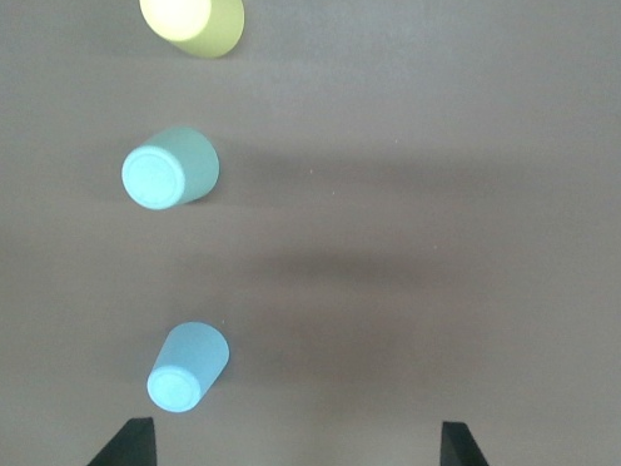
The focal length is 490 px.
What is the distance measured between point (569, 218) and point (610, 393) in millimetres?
233

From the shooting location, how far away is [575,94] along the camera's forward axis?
458 mm

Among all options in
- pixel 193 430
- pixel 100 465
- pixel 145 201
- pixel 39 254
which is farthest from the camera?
pixel 193 430

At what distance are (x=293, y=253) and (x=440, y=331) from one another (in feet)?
0.622

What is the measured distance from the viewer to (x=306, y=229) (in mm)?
520

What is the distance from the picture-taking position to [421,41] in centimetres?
45.6

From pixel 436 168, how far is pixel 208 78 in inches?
9.53

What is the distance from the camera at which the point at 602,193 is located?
0.483 meters

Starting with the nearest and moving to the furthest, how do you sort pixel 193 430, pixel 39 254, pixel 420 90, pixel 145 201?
pixel 145 201
pixel 420 90
pixel 39 254
pixel 193 430

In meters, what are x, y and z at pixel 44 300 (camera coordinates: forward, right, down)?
(0.571, -0.308, 0.078)

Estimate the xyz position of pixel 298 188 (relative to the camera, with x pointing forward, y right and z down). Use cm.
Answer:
(50.8, -1.2, -4.6)

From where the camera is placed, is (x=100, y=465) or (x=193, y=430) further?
(x=193, y=430)

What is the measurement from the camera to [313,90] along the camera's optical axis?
0.478 meters

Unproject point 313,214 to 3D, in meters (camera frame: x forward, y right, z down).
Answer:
(0.515, 0.004, -0.019)

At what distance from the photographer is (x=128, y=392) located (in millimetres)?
601

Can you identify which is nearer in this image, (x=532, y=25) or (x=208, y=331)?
(x=532, y=25)

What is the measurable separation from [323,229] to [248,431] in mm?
284

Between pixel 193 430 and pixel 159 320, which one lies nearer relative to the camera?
pixel 159 320

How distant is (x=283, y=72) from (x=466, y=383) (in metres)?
0.405

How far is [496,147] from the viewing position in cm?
47.9

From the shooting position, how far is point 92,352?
58.8 cm

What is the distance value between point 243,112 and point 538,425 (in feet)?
1.655

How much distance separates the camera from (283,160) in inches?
19.70
